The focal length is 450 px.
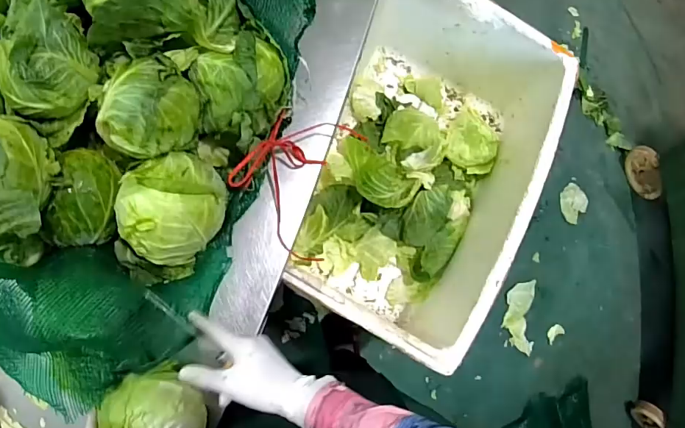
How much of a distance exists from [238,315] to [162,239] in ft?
0.52

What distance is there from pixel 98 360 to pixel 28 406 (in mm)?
219

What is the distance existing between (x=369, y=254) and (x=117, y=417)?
68.2 cm

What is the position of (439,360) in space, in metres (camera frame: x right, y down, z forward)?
(0.162, 0.227, 0.683)

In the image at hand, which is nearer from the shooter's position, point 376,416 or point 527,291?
point 376,416

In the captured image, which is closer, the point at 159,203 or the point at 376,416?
the point at 376,416

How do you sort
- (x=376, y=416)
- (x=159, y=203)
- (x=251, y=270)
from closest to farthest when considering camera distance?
(x=376, y=416)
(x=159, y=203)
(x=251, y=270)

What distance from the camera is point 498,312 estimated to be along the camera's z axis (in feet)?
4.59

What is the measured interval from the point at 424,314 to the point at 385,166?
34.4 centimetres

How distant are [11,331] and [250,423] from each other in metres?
0.29

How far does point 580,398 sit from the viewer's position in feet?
4.55

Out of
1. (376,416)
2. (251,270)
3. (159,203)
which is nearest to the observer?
(376,416)

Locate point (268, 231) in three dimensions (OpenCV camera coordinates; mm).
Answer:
(-98, 24, 597)

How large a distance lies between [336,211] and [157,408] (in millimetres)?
662

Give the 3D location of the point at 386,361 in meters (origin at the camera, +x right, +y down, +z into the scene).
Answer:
(0.146, 0.442, 1.322)

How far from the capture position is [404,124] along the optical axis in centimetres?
104.0

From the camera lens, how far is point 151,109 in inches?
17.37

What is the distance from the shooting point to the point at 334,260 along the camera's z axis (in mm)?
1014

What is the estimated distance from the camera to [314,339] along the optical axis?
51.53 inches

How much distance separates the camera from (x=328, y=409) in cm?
40.9

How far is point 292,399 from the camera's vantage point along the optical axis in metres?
0.42

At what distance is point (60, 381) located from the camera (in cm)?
44.1

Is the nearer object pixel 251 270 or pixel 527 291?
pixel 251 270
